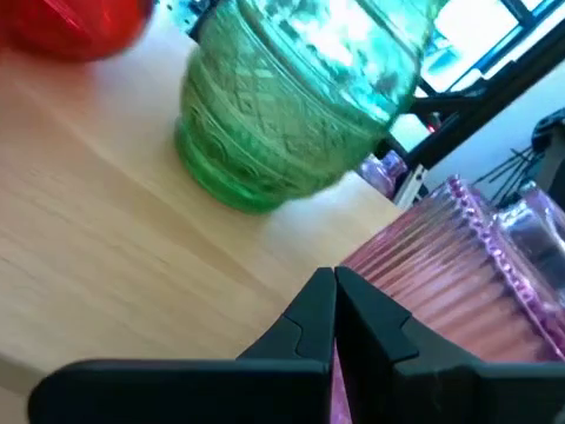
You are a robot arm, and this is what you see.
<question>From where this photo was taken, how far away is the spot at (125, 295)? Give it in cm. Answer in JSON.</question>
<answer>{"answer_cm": 9.0}</answer>
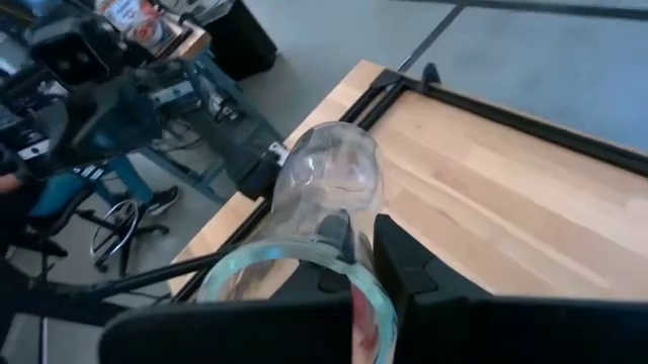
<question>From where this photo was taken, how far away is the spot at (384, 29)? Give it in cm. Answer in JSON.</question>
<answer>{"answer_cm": 230.9}</answer>
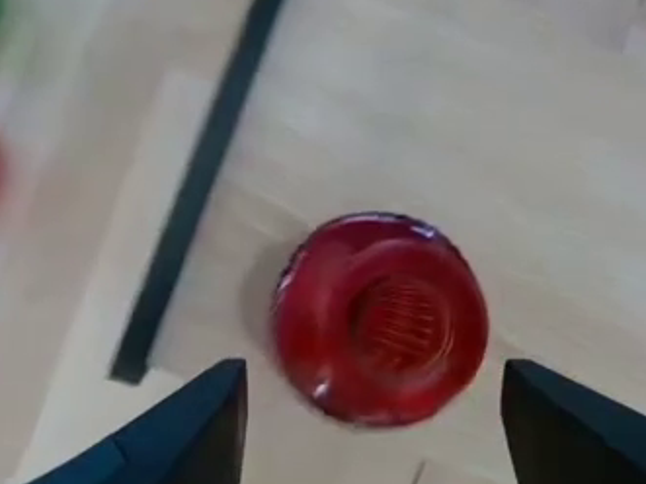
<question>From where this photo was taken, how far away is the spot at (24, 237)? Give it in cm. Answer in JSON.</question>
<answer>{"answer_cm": 37.4}</answer>
